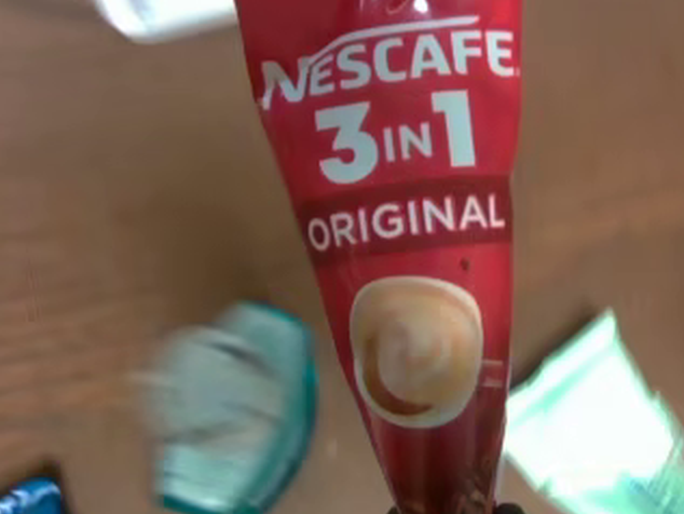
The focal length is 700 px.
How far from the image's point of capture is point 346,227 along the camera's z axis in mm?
83

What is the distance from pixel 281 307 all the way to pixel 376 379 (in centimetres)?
29.7

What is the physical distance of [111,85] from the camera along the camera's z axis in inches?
16.49

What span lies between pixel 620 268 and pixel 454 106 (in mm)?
340

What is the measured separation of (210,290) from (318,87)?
11.90 inches

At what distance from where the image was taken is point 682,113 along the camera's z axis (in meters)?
0.424

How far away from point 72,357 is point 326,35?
317 millimetres

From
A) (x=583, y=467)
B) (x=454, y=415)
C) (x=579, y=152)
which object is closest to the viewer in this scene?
(x=454, y=415)

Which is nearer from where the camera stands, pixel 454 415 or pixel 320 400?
pixel 454 415

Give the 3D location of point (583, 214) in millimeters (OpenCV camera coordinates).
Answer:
(142, -25, 398)

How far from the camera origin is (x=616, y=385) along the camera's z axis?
34.7 centimetres

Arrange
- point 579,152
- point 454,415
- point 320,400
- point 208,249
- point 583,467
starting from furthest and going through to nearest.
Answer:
point 579,152 → point 208,249 → point 320,400 → point 583,467 → point 454,415

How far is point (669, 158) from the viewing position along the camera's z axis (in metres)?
0.413

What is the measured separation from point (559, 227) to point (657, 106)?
0.366 feet

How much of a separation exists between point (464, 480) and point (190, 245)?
0.324m

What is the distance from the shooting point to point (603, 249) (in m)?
0.390

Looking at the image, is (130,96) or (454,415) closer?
(454,415)

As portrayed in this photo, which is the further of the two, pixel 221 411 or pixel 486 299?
pixel 221 411

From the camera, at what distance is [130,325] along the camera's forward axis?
37.1cm

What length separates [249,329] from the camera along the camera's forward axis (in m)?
0.368

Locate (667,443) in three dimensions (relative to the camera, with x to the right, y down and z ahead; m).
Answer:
(0.162, 0.093, 0.326)

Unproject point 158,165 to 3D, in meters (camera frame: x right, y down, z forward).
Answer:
(-0.097, -0.049, 0.402)

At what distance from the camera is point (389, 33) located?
0.084 metres
